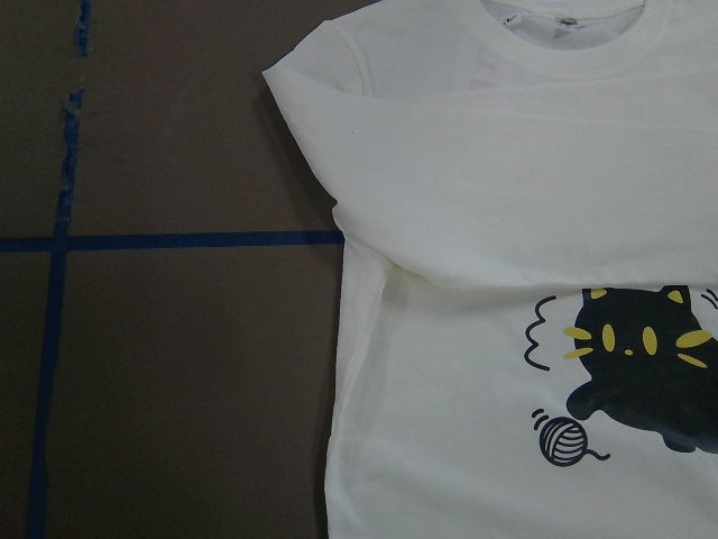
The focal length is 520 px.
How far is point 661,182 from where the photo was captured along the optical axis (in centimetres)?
40.4

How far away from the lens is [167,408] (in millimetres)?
322

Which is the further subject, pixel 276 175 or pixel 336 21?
pixel 336 21

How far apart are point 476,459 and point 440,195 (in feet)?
0.60

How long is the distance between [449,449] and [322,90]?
0.27 meters

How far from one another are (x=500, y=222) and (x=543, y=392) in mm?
121

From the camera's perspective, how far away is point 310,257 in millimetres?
358

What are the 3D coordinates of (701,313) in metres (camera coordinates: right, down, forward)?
(0.247, 0.030, 0.376)

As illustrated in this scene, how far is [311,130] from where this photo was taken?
38.1 centimetres

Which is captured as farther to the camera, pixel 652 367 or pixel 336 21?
pixel 336 21

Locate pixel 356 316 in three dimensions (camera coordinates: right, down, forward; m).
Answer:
(-0.002, 0.029, 0.348)

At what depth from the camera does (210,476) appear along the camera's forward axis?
314mm

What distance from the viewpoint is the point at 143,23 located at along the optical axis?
1.290 ft

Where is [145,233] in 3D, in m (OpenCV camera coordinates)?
(-0.144, -0.027, 0.350)

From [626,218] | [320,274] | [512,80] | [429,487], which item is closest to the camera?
[429,487]

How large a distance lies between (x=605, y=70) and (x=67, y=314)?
0.45 meters

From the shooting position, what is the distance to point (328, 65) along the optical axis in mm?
401

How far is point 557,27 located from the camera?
43.6cm

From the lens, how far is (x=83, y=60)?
1.244ft

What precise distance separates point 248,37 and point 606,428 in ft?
1.25

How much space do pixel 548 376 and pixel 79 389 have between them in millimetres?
301

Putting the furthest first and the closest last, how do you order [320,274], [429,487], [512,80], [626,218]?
[512,80], [626,218], [320,274], [429,487]
